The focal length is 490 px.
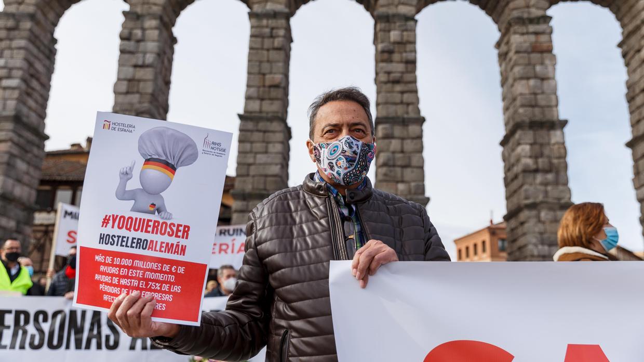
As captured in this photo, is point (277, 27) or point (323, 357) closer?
point (323, 357)

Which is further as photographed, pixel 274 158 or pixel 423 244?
pixel 274 158

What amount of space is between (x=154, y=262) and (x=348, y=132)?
1.04 meters

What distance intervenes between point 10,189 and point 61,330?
30.9ft

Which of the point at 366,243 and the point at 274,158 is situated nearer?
the point at 366,243

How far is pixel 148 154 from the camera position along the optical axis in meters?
1.83

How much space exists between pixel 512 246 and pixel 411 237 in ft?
43.1

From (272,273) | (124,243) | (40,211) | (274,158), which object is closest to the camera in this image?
(124,243)

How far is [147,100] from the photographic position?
13.7 m

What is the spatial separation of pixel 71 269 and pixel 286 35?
9325 millimetres

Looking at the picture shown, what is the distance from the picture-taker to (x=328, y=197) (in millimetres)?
2262

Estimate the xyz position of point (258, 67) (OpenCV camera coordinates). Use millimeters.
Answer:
(-1829, -3247, 14070)

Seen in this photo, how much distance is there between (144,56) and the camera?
46.3 feet

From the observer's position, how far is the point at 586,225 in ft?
11.0

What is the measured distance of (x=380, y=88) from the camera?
45.4 feet

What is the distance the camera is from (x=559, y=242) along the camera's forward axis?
3.50 m

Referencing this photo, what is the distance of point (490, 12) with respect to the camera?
15.8 m

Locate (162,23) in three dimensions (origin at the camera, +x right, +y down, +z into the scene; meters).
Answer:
(-4.74, -4.68, 14.53)

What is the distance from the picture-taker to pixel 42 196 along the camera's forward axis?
99.9 feet

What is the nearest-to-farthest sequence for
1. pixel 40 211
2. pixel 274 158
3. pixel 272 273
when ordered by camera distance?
pixel 272 273
pixel 274 158
pixel 40 211

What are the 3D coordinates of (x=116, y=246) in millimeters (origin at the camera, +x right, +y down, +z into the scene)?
(-746, 236, 1772)

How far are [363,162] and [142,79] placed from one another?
42.8 ft

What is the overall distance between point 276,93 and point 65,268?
7.45 m
